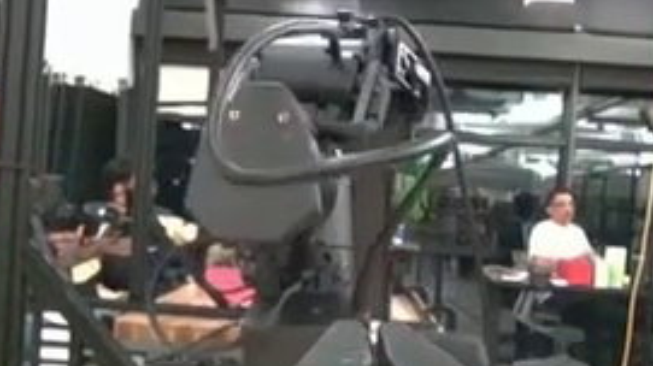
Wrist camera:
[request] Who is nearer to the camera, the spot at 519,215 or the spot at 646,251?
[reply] I'd say the spot at 646,251.
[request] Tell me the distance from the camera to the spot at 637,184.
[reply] The spot at 637,184 sits about 4.31 m away.
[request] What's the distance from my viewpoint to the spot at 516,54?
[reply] Roughly 4.33 m.
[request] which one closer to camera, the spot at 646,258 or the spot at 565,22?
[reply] Looks like the spot at 646,258.
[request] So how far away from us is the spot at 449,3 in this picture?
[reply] Its depth is about 4.33 m.
